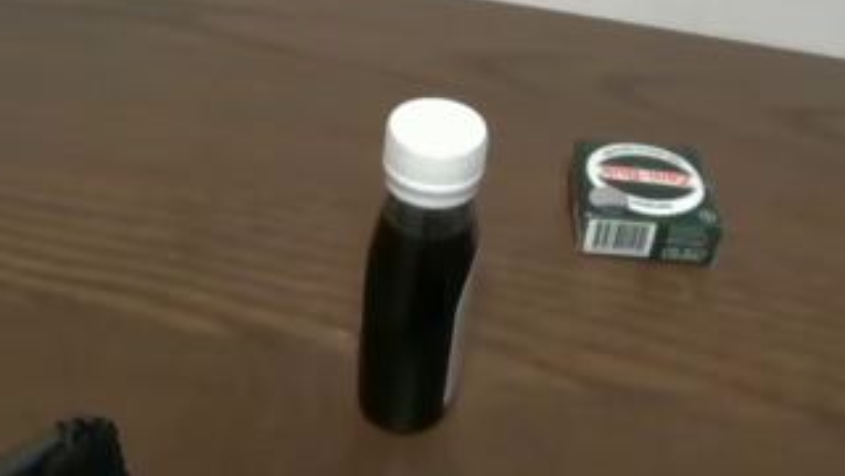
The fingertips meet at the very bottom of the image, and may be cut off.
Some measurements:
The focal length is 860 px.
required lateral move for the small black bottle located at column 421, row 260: Left
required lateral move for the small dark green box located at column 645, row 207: Right
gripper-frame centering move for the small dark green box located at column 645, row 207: Right 6 cm, down 12 cm
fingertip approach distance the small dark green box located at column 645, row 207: 26 cm
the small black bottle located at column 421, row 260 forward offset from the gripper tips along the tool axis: 15 cm
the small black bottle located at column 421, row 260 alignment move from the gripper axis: Left 3 cm, down 7 cm
